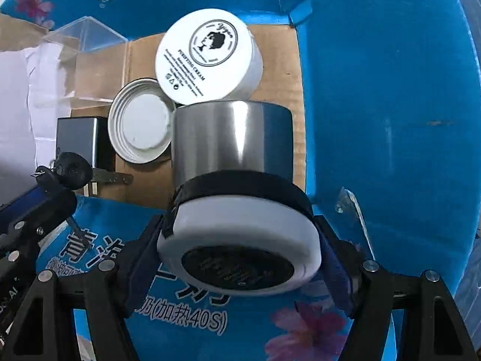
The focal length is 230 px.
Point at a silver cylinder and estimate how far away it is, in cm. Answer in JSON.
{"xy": [223, 134], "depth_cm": 10.4}
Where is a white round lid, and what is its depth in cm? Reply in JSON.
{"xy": [205, 54], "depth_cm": 12.5}
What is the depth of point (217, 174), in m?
0.087
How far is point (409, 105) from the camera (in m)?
0.080
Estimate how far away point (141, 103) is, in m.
0.156
